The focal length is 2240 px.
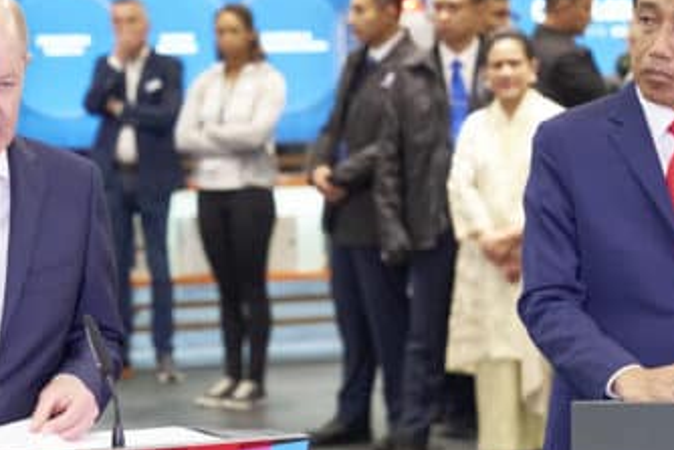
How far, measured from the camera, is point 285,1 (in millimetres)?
13183

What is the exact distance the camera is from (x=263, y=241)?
33.3 ft

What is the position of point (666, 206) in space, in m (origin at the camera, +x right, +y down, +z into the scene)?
(0.51, -0.03, 3.47)

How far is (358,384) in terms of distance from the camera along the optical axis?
912cm

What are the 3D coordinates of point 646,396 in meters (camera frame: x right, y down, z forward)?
(0.45, 0.25, 3.24)

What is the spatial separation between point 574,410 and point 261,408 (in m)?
6.84

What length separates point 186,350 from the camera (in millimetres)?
12664

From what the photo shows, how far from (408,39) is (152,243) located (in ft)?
9.14

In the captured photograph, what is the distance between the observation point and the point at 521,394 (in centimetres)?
782

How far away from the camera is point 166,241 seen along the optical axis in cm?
1109

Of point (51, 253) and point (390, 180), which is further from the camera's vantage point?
point (390, 180)

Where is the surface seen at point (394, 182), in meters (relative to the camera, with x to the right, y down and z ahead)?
(0.22, -0.16, 8.42)

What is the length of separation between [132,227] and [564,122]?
25.6ft

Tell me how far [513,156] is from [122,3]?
3.65 m

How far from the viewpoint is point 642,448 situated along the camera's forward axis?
124 inches

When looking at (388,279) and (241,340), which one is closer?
(388,279)

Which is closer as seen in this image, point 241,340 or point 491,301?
point 491,301

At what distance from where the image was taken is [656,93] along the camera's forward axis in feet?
11.6

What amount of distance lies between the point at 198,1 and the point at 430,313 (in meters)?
4.86

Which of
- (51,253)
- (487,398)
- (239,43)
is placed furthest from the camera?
(239,43)

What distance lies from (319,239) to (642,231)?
9.36m

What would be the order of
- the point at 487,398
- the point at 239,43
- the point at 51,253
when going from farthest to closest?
the point at 239,43 → the point at 487,398 → the point at 51,253

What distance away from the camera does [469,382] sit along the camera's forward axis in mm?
9445
